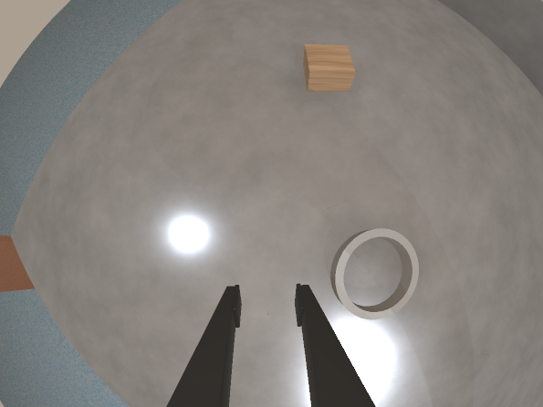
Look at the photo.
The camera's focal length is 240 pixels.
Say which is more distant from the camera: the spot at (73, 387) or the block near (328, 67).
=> spot at (73, 387)
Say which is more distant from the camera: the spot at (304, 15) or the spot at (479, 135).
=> spot at (304, 15)
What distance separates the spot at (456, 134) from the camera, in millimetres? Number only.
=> 253
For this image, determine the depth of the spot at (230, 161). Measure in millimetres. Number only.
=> 261
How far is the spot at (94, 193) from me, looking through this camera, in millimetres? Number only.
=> 266
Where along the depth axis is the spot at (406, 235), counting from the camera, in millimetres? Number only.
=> 238
